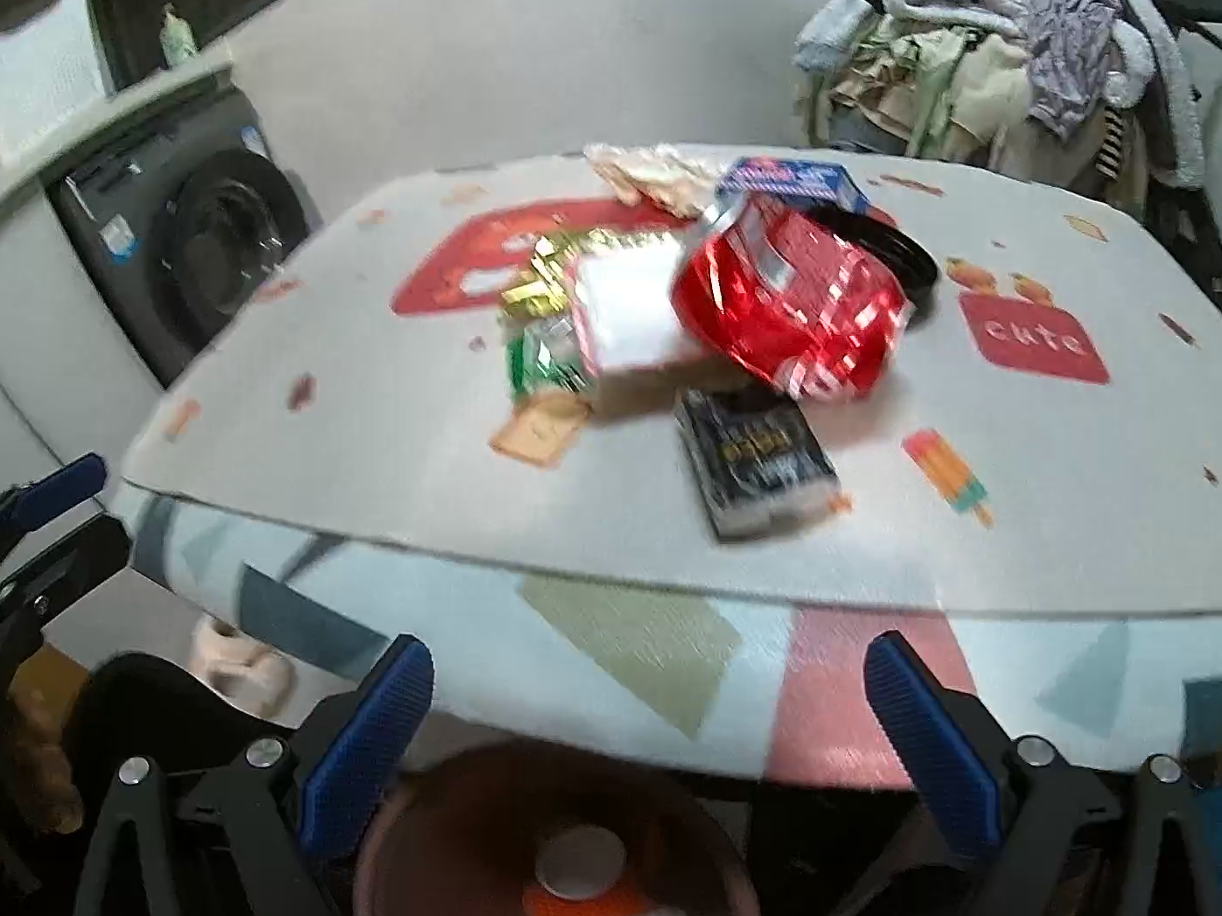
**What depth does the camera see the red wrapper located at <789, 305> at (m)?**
About 0.217 metres.

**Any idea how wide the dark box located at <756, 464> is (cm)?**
About 5.0 centimetres.

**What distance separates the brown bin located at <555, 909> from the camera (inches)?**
About 15.9 inches.

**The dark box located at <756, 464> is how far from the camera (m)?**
About 0.200 metres.

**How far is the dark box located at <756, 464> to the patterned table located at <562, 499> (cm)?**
About 8.3 centimetres.

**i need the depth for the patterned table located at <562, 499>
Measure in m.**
About 0.226 metres.

